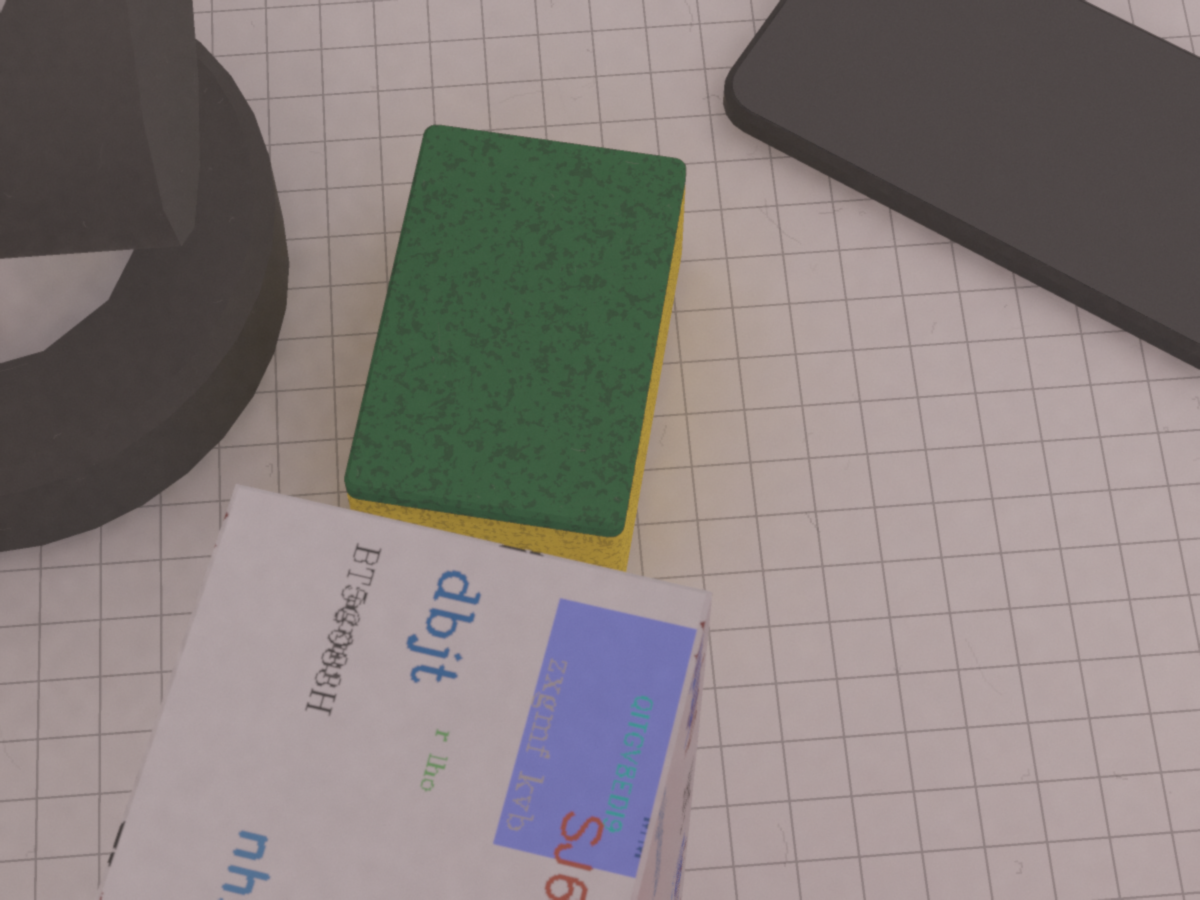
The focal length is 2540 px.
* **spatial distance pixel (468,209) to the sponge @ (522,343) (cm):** 3.4
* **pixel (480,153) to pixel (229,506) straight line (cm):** 20.2
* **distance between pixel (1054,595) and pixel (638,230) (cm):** 11.7
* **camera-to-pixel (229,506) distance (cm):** 35.6
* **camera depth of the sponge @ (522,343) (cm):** 52.3
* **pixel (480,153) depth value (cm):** 54.3
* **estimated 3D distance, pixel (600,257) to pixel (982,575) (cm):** 10.6
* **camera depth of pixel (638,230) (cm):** 53.4
